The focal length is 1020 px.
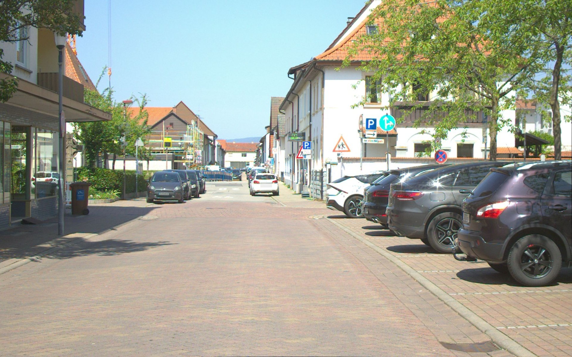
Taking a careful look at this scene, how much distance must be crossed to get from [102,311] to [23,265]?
5.68m

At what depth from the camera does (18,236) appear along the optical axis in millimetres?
21615

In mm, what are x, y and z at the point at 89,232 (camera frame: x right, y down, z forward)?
(-4536, 1343, 23772)

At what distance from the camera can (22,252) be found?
18218mm

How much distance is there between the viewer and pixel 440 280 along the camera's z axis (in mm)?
14035

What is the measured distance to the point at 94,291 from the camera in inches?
502

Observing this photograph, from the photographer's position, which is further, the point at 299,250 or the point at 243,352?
the point at 299,250

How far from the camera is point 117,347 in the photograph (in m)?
8.57

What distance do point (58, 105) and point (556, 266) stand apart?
17341 mm

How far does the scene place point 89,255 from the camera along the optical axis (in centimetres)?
1799

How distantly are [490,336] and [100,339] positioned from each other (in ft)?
12.0

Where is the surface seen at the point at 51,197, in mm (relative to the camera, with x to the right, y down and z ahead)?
(-7574, 722, 33295)

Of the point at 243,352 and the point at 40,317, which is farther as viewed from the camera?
the point at 40,317

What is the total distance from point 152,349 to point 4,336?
1734 millimetres

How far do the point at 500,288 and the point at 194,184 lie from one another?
135ft

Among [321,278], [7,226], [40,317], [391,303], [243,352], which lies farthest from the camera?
[7,226]

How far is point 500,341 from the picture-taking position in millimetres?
9544

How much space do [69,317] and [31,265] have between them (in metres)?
6.28

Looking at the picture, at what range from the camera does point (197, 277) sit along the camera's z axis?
1405 centimetres

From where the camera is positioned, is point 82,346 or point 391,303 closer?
point 82,346

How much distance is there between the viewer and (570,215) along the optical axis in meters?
13.0

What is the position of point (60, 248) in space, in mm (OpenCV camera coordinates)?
(-4231, 1391, 19351)

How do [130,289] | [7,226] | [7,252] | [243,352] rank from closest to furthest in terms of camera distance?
[243,352], [130,289], [7,252], [7,226]
